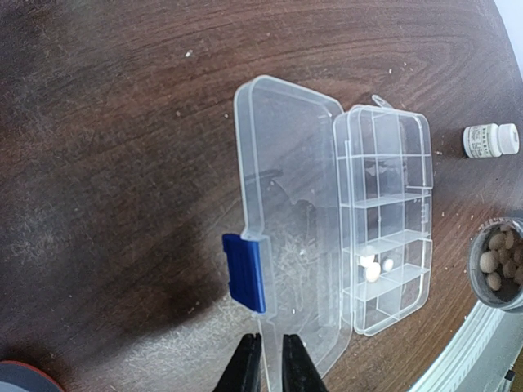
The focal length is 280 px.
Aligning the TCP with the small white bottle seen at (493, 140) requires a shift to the right.
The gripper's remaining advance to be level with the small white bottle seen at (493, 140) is 0.121 metres.
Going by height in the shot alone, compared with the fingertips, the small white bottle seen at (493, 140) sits higher.
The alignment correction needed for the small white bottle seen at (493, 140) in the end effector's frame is 0.188 metres to the right and 0.063 metres up.
